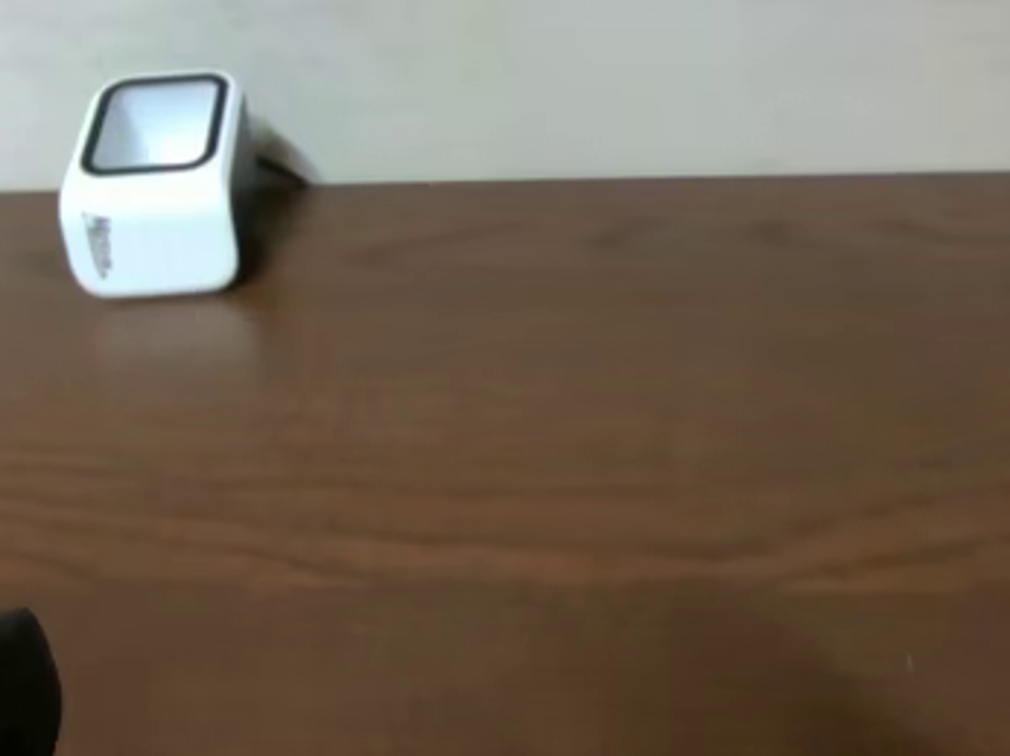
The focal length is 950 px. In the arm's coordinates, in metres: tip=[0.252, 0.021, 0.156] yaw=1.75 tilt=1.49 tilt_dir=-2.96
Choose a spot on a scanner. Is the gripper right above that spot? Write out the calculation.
Scanner: at (159, 179)
Going straight down, the gripper lands: below the picture
Error right in the picture: about -0.182 m
Error up in the picture: about 0.380 m
Picture right, in the arm's axes = (cos(yaw), sin(yaw)) = (cos(1.75), sin(1.75)) = (-0.178, 0.984)
Picture up, in the arm's axes = (-sin(yaw), cos(yaw)) = (-0.984, -0.178)
Move = error right * picture right + error up * picture up = -0.182 * (-0.178, 0.984) + 0.380 * (-0.984, -0.178) = (-0.342, -0.247) m
Target = tip + move = (0.252, 0.021) + (-0.342, -0.247) = (-0.090, -0.226) m
Length of the move = sqrt((-0.342)^2 + (-0.247)^2) = 0.422 m
Lined up (within 0.02 m)? 0.422 >= 0.02, so no
